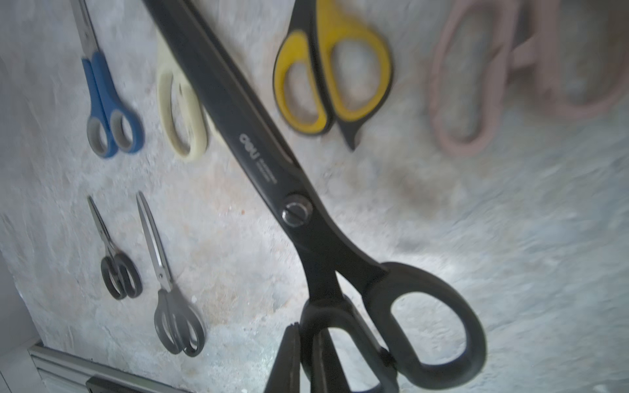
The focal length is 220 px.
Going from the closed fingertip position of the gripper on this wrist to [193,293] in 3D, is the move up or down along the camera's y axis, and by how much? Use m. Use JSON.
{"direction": "down", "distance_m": 0.040}

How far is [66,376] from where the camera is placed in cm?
39.8

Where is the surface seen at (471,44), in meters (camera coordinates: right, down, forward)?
(0.082, -0.074, 0.110)

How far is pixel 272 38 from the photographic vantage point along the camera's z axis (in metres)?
0.145

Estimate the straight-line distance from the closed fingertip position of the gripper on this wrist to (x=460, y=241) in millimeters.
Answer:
106

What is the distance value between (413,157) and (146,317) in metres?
0.353

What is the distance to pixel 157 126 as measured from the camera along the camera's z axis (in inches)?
7.90

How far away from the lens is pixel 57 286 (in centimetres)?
36.3

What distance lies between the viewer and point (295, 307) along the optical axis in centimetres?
19.4

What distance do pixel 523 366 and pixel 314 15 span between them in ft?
0.766

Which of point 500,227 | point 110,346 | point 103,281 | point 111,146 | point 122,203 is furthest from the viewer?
point 110,346

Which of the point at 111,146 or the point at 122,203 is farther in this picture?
the point at 122,203

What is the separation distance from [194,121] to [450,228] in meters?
0.194

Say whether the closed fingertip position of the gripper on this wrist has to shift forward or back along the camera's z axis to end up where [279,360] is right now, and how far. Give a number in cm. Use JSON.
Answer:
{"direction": "back", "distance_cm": 2.4}

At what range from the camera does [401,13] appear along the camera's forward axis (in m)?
0.117

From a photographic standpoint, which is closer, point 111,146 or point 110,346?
point 111,146

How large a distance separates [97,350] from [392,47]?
55.6 cm

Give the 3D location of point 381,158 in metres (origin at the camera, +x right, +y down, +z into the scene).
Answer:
(0.047, -0.027, 0.139)

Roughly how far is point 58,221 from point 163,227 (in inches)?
8.53

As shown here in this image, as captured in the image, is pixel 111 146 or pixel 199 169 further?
pixel 111 146

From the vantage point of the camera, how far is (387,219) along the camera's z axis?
147mm

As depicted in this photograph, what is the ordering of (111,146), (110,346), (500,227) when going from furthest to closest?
(110,346)
(111,146)
(500,227)

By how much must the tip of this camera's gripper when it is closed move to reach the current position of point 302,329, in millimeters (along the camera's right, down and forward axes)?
(-2, -7, -12)

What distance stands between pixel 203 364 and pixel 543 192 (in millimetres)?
345

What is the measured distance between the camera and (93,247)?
0.292 meters

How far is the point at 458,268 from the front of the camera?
0.457ft

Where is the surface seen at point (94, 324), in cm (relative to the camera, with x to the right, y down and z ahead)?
(-33.3, 17.6, 34.4)
